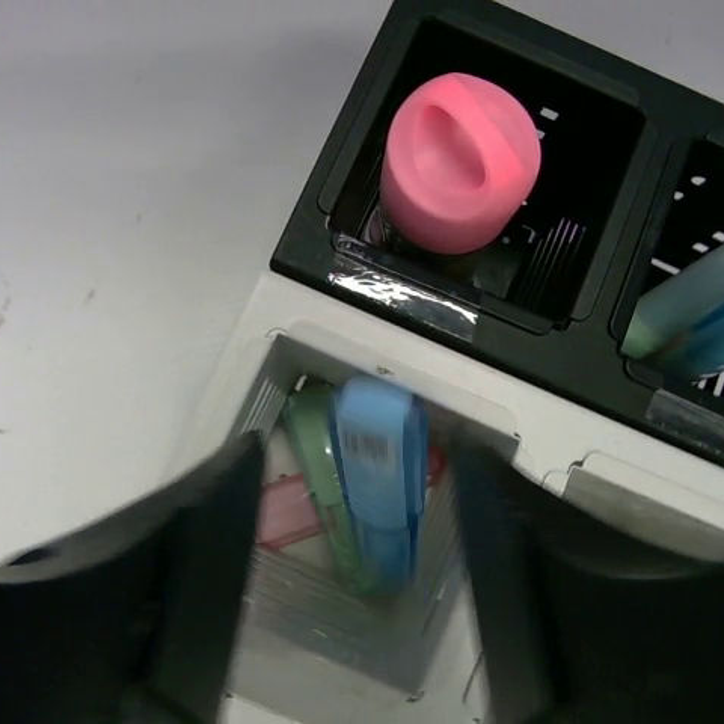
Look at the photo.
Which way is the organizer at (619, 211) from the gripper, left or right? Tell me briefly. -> Right for the organizer at (619, 211).
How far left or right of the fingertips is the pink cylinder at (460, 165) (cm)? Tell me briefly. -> Looks like 2.6 centimeters to the right.
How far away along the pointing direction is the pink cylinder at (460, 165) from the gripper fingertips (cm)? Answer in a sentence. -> It's 5.5 centimeters.
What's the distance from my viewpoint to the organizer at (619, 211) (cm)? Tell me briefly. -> Somewhere near 17.6 centimeters.
